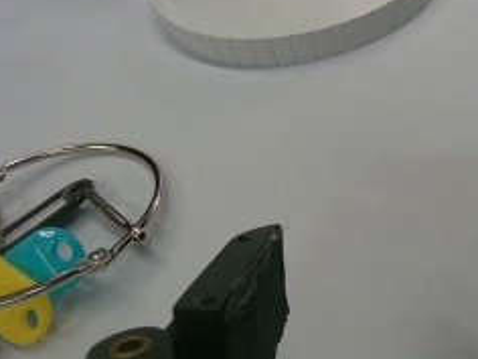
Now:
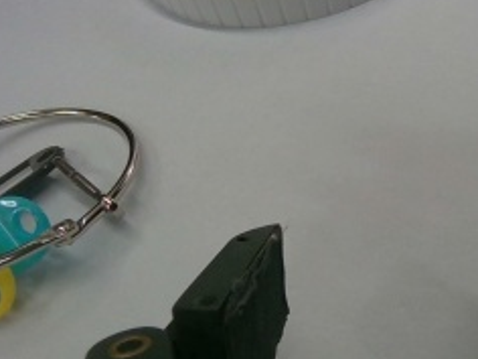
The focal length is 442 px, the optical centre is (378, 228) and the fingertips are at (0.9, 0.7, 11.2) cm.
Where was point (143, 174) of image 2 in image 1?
[169, 205]
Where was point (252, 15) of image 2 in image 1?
[267, 55]
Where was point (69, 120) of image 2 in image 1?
[98, 154]
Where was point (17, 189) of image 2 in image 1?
[51, 220]
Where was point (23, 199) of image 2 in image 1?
[60, 230]
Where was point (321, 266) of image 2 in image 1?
[329, 284]
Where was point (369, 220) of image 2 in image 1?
[375, 238]
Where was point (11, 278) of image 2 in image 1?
[48, 304]
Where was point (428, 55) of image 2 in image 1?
[434, 88]
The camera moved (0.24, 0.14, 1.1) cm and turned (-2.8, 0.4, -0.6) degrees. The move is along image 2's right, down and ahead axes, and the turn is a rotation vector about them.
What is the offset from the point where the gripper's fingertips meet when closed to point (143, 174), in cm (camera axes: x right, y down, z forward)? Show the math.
Same point in image 1: (169, 205)
Lens distortion: small
Without the rotation = (169, 205) rotated by (2.8, -0.4, 0.6) degrees = (165, 181)
Shift in x = 165 - 143 = 22 px
Pixels from centre = 165 - 378 = -213 px
Depth = (focal length * move right - pixels from centre * move ahead) / shift = (442 * 0.24 - (-213) * 1.1) / 22 = (106.08 - (-234.3)) / 22 = 340.38 / 22 = 15.5 cm
Right of the camera = (x - centre x) * depth / focal length = (143 - 378) * 15.5 / 442 = -8.2 cm
Down from the camera = (y - centre y) * depth / focal length = (174 - 228) * 15.5 / 442 = -1.9 cm
From the fingertips = (right, down, depth) - fingertips = (-8.2, -1.9, 15.5) - (0.9, 0.7, 11.2) = (-9.1, -2.6, 4.3) cm
Between the fingers? no
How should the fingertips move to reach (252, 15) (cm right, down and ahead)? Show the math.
Same point in image 1: (267, 55)
Lens distortion: small, but the point shifts too little to triangulate reliably
Estimated depth ~ 19.6 cm
Right of the camera = (x - centre x) * depth / focal length = (252 - 378) * 19.6 / 442 = -5.6 cm
Down from the camera = (y - centre y) * depth / focal length = (15 - 228) * 19.6 / 442 = -9.4 cm
From the fingertips = (right, down, depth) - fingertips = (-5.6, -9.4, 19.6) - (0.9, 0.7, 11.2) = (-6.5, -10.1, 8.4) cm
Between the fingers? no
